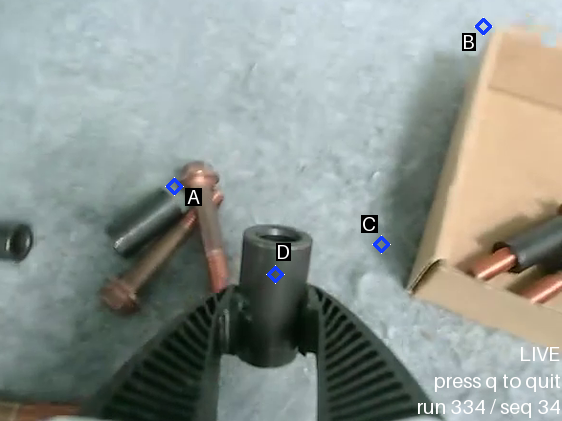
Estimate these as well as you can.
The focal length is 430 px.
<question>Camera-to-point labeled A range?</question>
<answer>8.9 in</answer>
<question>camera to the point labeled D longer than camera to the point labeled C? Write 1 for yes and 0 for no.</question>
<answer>0</answer>
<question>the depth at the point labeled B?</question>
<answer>11.7 in</answer>
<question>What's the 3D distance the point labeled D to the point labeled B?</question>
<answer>10.6 in</answer>
